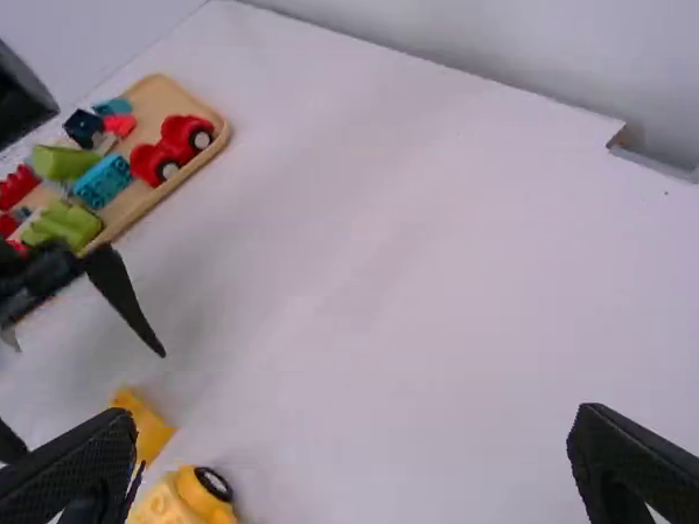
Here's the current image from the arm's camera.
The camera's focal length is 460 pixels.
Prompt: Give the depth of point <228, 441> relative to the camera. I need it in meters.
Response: 0.299 m

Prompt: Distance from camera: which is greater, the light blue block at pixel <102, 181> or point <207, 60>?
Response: Point <207, 60>

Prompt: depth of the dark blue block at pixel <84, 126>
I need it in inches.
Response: 21.4 in

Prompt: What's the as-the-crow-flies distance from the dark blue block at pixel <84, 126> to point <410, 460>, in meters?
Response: 0.530 m

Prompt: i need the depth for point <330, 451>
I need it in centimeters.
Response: 27.1 cm

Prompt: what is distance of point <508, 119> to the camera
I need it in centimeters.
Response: 37.5 cm

